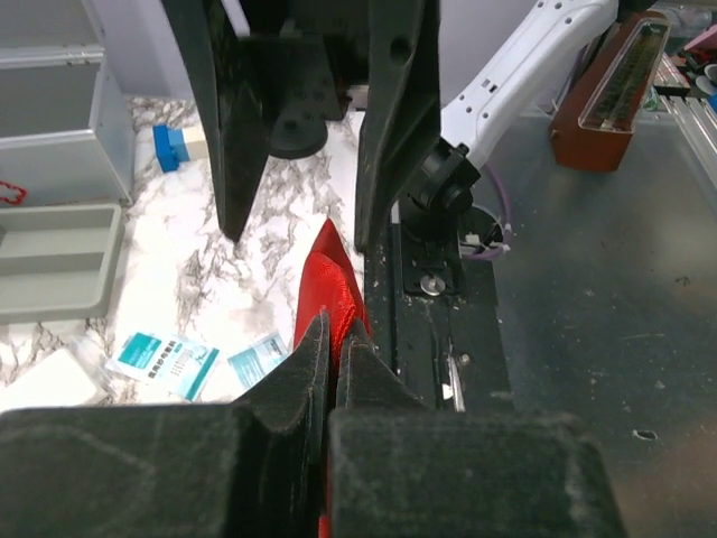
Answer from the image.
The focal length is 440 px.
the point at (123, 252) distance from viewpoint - 53.1cm.
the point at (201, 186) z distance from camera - 60.0cm.
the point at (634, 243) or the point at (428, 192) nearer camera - The point at (428, 192).
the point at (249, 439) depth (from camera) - 4.1cm.
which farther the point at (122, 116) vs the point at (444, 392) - The point at (122, 116).
